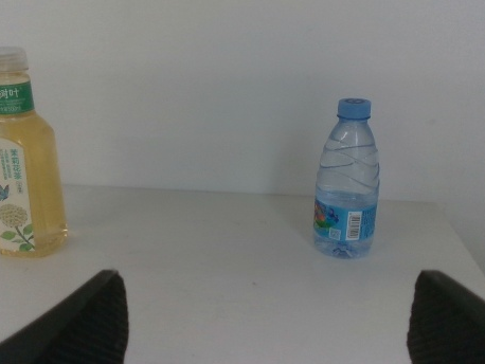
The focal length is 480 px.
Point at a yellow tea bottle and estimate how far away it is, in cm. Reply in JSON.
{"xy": [17, 158], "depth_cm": 44.6}
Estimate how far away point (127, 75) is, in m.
0.623
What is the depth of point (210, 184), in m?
0.672
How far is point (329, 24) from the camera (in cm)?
57.5
